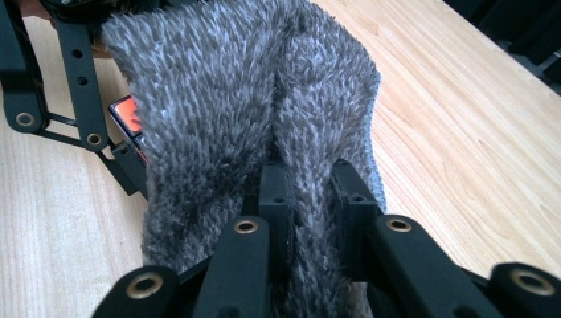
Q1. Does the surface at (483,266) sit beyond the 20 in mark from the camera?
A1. no

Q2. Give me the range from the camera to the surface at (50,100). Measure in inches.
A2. About 8.5 in from the camera.

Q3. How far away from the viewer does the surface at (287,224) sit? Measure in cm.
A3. Looks like 7.5 cm.

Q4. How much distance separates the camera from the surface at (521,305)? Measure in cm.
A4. The depth is 4.9 cm.

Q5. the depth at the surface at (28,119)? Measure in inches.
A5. 4.1 in.

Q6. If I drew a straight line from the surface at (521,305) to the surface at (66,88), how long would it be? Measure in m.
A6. About 0.284 m.

